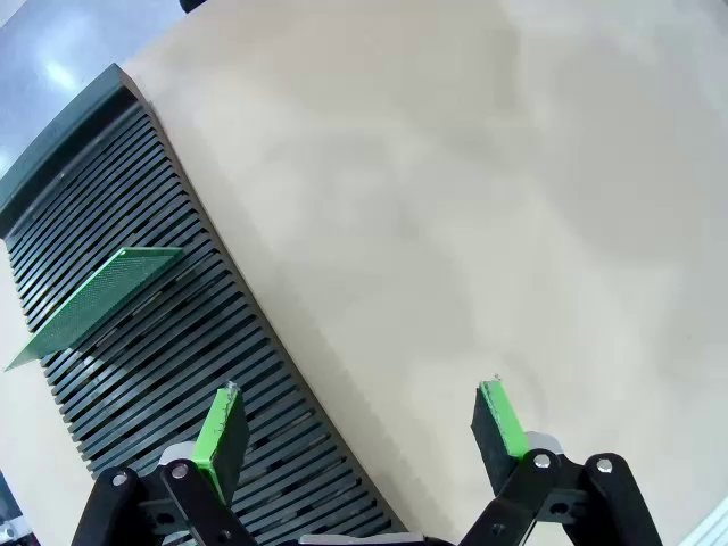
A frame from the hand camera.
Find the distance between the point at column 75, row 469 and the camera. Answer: roughly 23.9 centimeters
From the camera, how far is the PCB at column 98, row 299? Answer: roughly 20.4 centimeters
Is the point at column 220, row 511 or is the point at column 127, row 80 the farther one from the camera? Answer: the point at column 127, row 80
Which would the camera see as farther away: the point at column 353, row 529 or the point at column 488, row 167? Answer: the point at column 488, row 167
